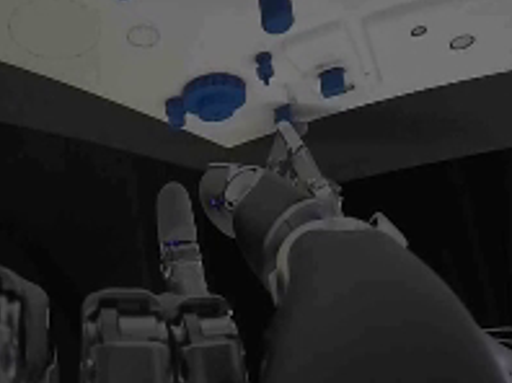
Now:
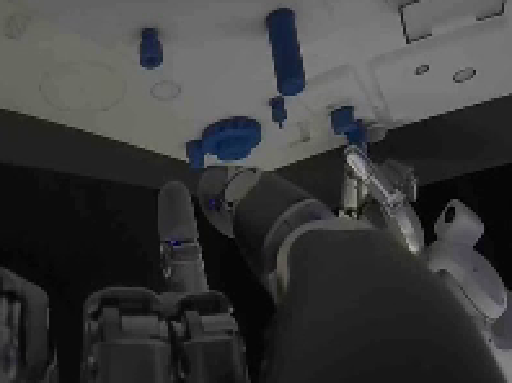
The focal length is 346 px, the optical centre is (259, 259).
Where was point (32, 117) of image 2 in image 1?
[2, 63]
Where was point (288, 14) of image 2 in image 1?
out of view
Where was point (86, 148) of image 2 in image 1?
[60, 102]
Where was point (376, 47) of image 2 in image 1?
[371, 1]
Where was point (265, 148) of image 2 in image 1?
[249, 111]
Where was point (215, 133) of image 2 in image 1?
[197, 89]
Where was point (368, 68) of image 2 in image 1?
[361, 25]
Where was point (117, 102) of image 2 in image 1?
[92, 47]
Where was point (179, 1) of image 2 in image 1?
out of view
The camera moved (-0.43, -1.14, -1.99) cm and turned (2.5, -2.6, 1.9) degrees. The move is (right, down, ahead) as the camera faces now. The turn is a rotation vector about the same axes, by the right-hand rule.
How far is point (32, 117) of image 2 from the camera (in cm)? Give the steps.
Match in image 1: (2, 63)
Lens distortion: too large to triangulate
Depth by eye ≈ 24.2 cm
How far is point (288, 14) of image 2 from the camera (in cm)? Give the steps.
Match in image 1: out of view, so can't triangulate
Depth by eye ≈ 17.0 cm
